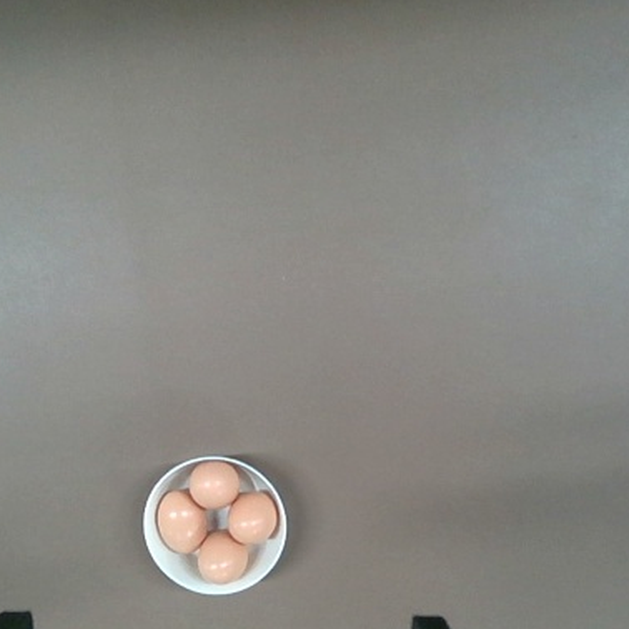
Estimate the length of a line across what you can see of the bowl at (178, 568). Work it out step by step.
Real size ≈ 12.0 cm
Opposite edges: (143, 525), (285, 525)
Size in pixels = 285 - 143 = 142 px
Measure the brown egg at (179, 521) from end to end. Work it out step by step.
Real size ≈ 4.7 cm
Opposite edges: (160, 502), (200, 542)
Size in pixels = sqrt((200 - 160)^2 + (542 - 502)^2) = 57 px
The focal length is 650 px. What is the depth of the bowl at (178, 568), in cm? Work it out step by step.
Depth = focal length * real size / size in pixels = 650 * 12.0 / 142 = 54.9 cm
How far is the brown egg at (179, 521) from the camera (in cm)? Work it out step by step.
Depth = focal length * real size / size in pixels = 650 * 4.7 / 57 = 53.6 cm
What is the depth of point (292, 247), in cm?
54.3
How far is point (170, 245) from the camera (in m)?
0.546
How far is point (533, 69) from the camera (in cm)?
51.7
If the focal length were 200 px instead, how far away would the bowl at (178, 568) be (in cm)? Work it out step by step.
Depth = focal length * real size / size in pixels = 200 * 12.0 / 142 = 16.9 cm
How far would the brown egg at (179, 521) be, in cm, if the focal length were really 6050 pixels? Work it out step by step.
Depth = focal length * real size / size in pixels = 6050 * 4.7 / 57 = 498.9 cm
